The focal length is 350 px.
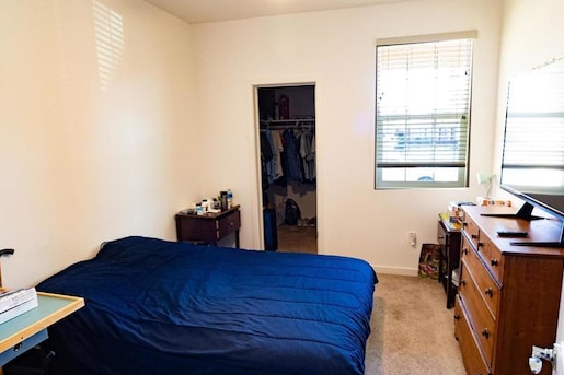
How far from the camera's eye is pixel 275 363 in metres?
1.53

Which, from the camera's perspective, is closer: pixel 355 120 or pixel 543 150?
pixel 543 150

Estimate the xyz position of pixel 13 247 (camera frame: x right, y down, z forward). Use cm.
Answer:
(-161, 37, 222)

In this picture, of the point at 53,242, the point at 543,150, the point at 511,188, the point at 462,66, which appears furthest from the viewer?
the point at 462,66

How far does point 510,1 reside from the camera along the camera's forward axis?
286 centimetres

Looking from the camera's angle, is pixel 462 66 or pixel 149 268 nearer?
pixel 149 268

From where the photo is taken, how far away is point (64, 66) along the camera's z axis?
256cm

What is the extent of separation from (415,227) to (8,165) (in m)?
3.33

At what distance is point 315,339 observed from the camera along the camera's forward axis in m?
1.62

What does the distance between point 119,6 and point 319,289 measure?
2798mm

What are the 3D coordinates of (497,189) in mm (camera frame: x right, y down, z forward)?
(1936, 20, 3017)

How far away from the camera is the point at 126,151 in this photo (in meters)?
3.11

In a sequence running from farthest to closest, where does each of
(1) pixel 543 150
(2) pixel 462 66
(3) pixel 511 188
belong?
(2) pixel 462 66
(3) pixel 511 188
(1) pixel 543 150

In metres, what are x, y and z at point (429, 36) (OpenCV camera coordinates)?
(1.40, -1.43, 3.27)

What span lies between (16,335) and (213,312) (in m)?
0.84

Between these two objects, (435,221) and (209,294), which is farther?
(435,221)

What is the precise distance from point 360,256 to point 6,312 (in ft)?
9.80

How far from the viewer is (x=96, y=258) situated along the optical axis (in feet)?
8.91

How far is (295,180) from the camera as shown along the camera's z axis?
18.6 ft

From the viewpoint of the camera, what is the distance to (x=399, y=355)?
7.48 feet

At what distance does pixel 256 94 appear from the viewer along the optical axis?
13.0ft

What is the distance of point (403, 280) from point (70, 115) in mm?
3215

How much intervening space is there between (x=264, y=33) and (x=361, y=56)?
1.06 metres
